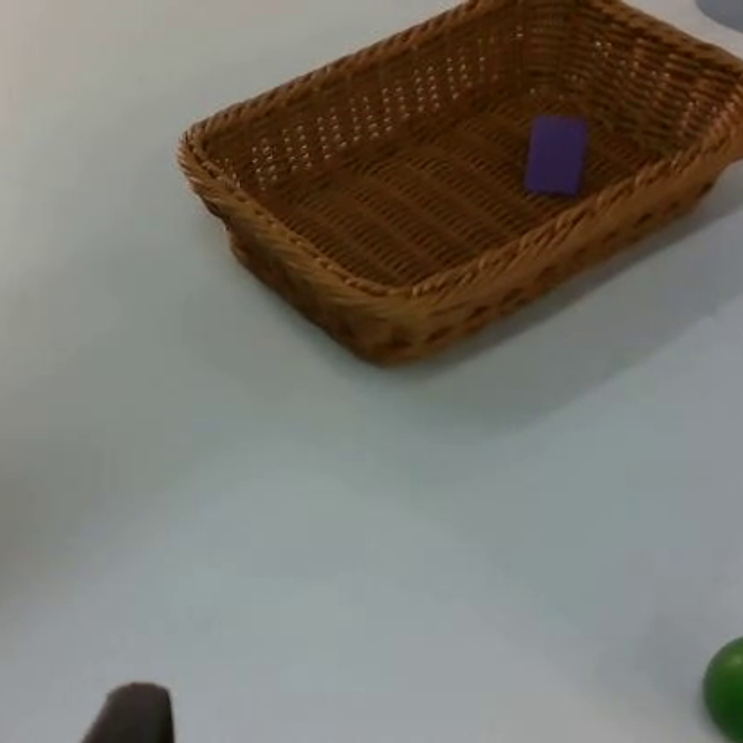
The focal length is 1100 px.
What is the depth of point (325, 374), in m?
0.56
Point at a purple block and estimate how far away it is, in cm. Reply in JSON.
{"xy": [556, 157], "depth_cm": 61.9}
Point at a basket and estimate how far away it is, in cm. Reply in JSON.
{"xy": [368, 193], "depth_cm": 63.8}
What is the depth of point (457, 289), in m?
0.50
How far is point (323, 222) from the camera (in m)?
0.62
